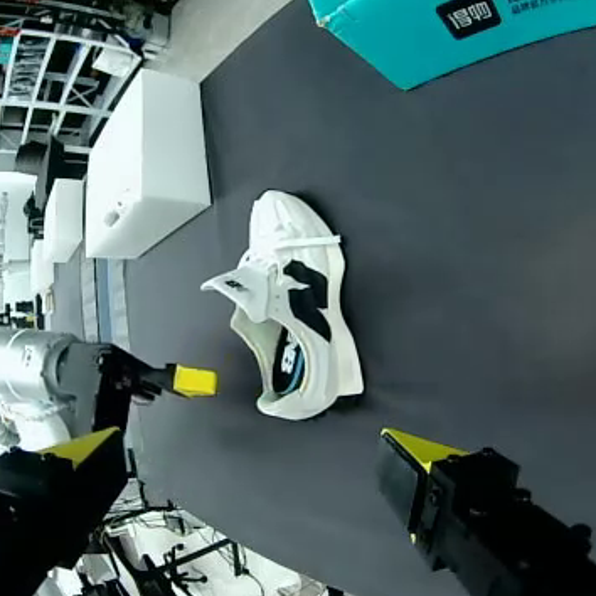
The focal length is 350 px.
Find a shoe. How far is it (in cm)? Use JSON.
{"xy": [285, 283], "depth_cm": 39.1}
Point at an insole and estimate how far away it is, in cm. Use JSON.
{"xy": [288, 362], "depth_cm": 39.3}
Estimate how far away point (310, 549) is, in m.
0.465
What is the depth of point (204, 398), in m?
0.680
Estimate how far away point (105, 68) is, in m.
2.692
